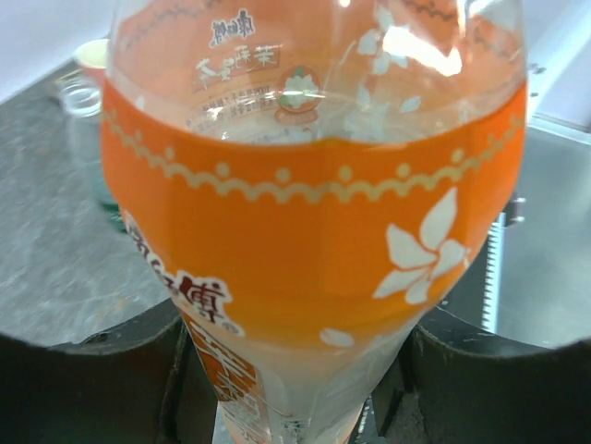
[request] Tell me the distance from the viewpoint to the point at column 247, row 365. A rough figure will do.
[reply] 7 centimetres
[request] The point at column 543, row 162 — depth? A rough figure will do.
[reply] 66 centimetres
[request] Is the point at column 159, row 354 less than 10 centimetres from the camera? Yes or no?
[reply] yes
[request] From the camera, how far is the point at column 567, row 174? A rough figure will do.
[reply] 64 centimetres
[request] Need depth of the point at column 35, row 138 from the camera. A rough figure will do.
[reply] 57 centimetres
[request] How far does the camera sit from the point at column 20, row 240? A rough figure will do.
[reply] 46 centimetres
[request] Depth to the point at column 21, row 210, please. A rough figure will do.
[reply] 49 centimetres
